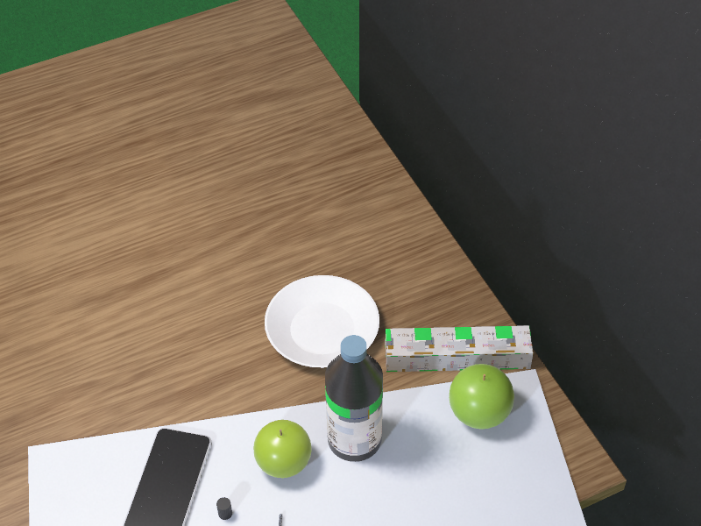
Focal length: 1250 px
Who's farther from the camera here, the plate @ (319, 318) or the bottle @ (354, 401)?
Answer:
The plate
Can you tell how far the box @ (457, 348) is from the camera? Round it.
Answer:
1.6 m
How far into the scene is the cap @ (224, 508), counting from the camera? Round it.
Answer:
1.5 m
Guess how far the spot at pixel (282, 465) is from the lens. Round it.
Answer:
1.5 m
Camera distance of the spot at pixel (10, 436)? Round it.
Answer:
1.6 m
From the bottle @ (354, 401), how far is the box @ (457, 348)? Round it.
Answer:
0.2 m
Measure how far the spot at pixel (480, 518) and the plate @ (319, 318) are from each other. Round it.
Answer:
0.4 m
